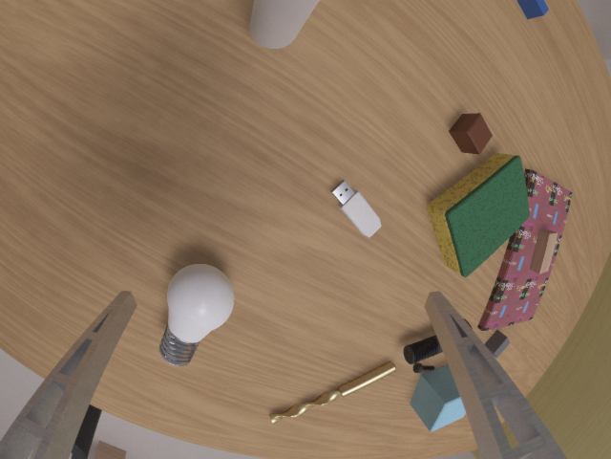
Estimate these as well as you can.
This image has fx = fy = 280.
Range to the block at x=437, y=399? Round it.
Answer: Looks like 0.25 m.
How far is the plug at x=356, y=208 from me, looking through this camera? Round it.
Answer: Its depth is about 0.19 m.
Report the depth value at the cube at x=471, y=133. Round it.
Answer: 0.18 m, roughly.
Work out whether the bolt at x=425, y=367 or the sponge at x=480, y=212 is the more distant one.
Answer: The bolt, I'd say.
